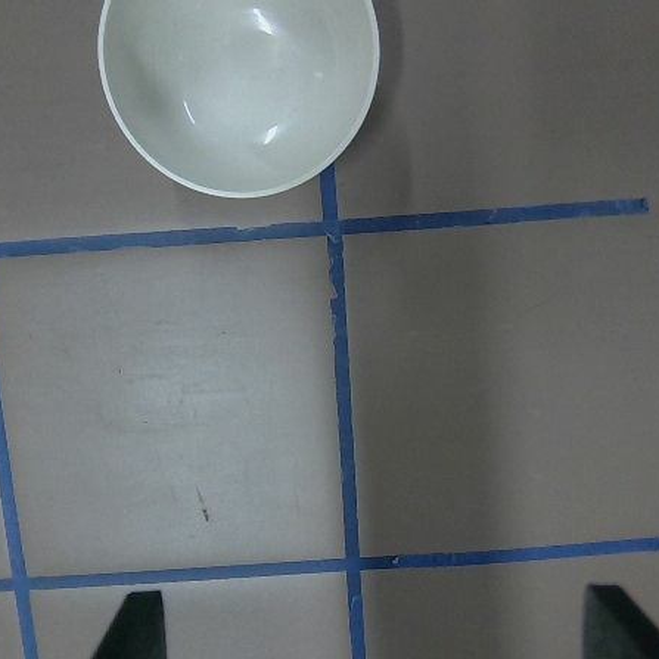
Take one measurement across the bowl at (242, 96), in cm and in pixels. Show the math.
True size ≈ 14.3 cm
Edges: (106, 98), (372, 98)
Size in pixels = 372 − 106 = 266 px
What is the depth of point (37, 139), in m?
0.44
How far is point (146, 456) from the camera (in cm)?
47.7
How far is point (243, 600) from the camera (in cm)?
49.6
